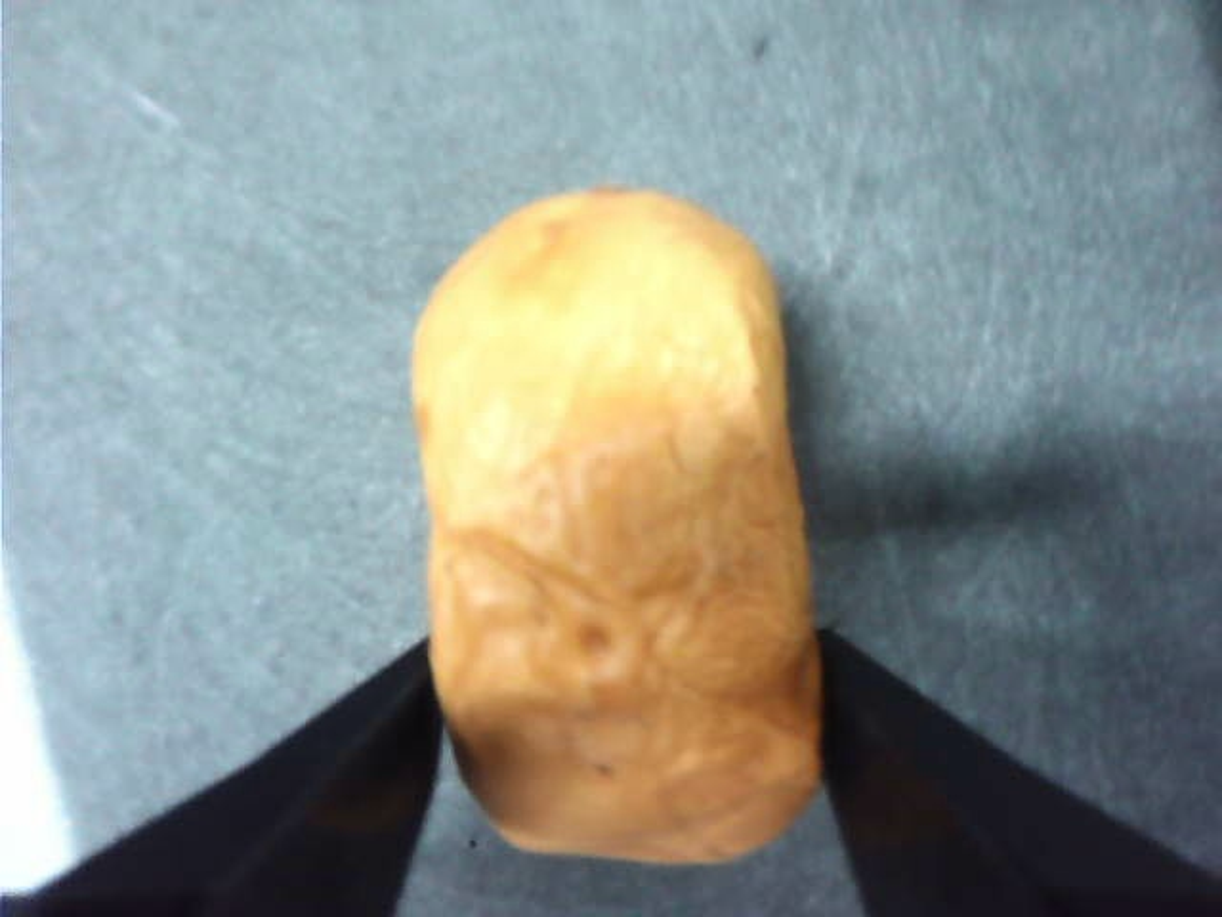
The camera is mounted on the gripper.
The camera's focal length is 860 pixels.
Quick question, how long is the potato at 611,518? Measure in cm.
8.1 cm
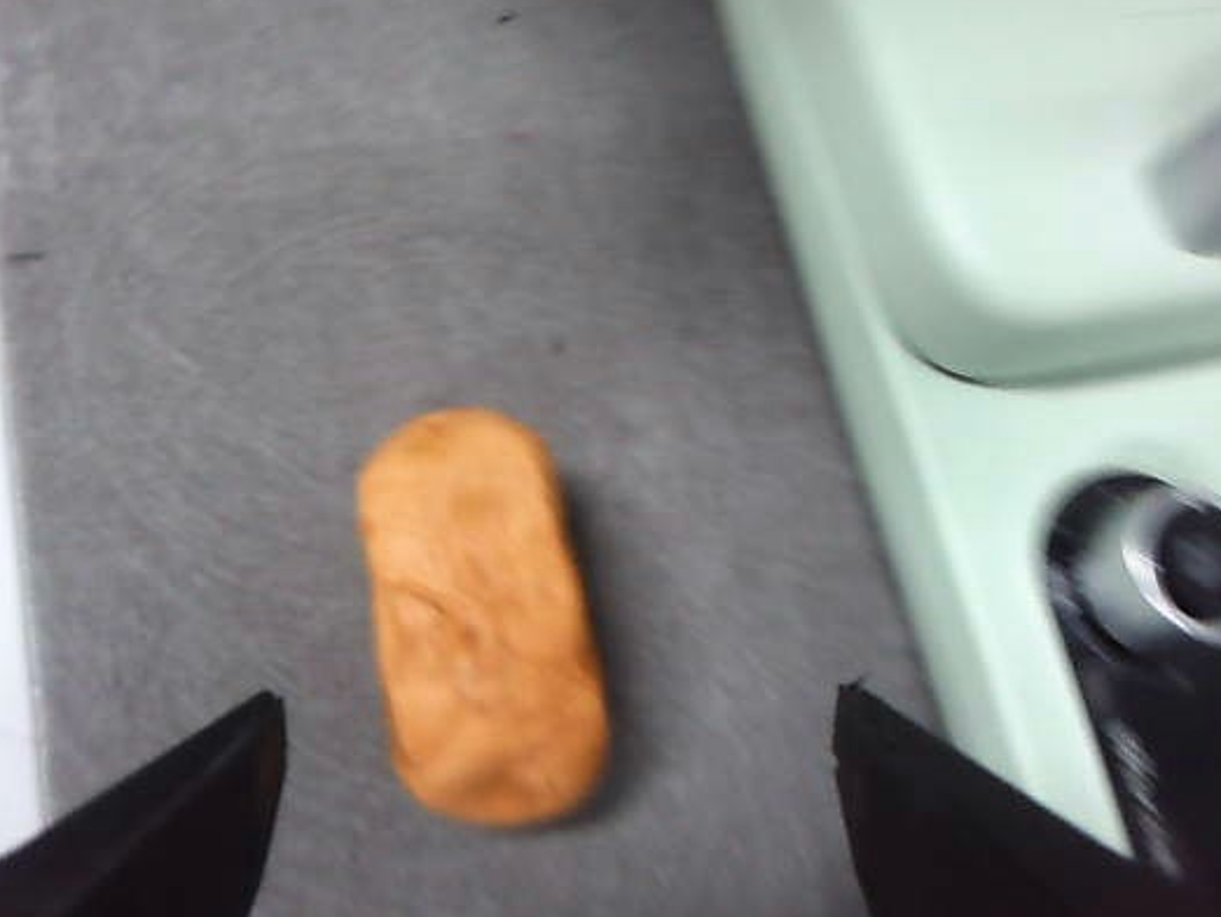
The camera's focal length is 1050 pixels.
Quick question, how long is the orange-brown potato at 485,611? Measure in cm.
9.5 cm
